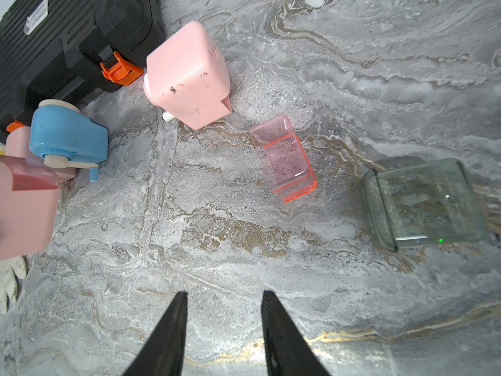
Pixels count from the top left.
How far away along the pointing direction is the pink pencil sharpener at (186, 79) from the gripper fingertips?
5.4 in
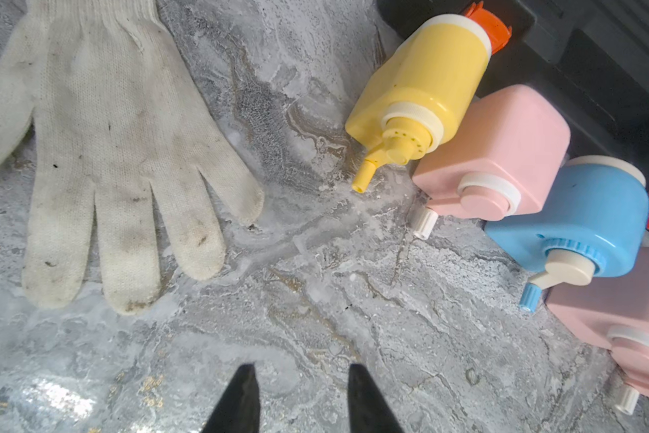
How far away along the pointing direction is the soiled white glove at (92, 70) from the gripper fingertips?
5.6 in
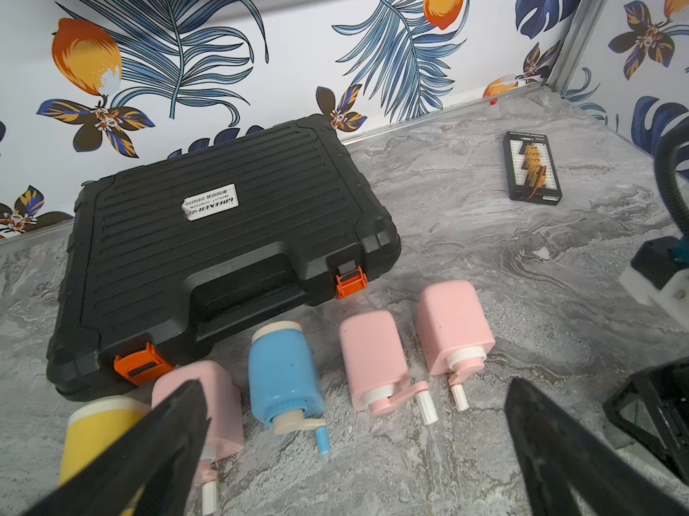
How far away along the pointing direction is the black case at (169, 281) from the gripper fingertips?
8.0 in
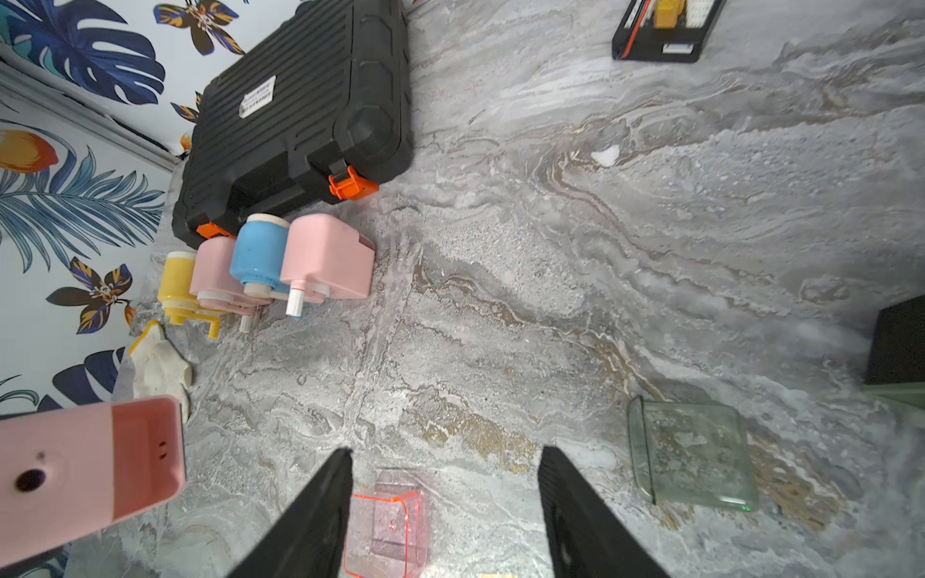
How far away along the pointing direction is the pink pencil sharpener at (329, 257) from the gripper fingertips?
8.5 in
